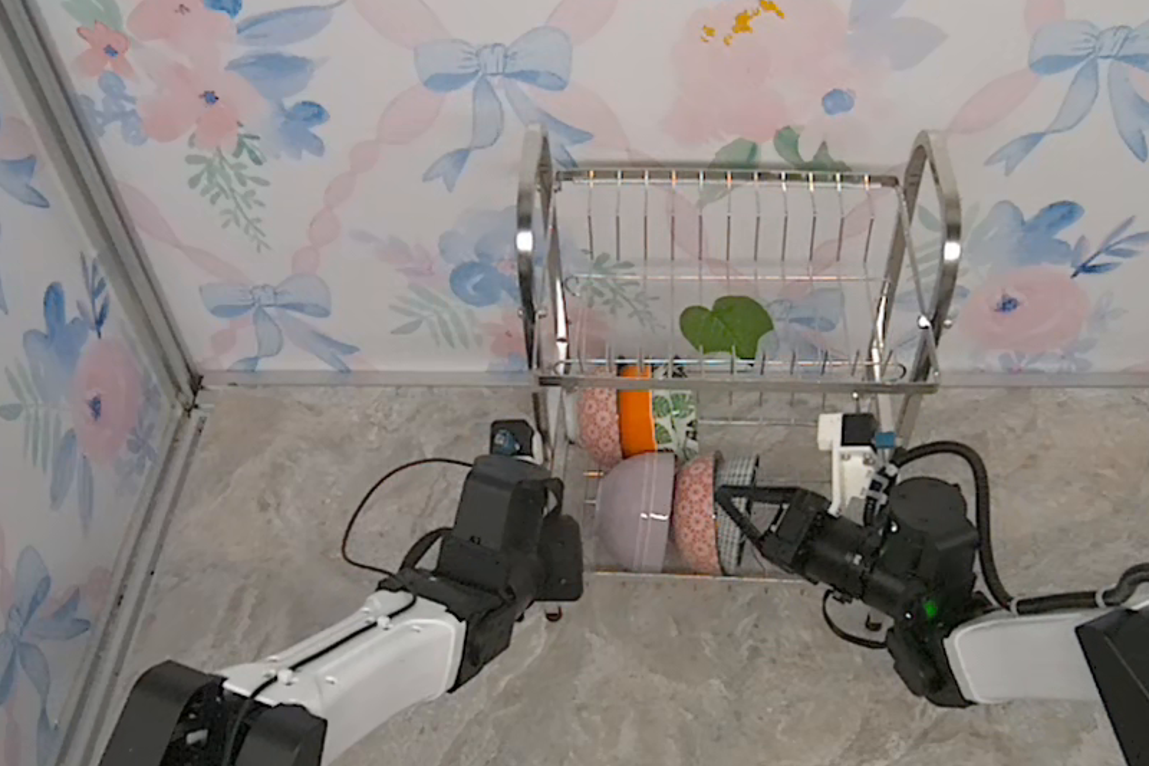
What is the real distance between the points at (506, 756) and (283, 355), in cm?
57.5
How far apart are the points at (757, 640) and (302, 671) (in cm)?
55.1
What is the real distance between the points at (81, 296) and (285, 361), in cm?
23.7
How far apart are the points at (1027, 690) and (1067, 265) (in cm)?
62.0
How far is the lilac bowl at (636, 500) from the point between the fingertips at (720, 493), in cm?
7.3
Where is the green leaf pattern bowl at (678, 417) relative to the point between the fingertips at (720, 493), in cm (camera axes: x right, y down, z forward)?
-2.9, -7.9, 17.6
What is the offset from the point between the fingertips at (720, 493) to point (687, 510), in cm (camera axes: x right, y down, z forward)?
-2.9, 1.5, 0.3
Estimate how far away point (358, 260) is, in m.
1.145
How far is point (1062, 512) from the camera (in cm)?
112.0
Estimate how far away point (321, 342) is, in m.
1.231
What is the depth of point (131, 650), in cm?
102.8
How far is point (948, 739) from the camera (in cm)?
95.6
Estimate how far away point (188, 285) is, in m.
1.163
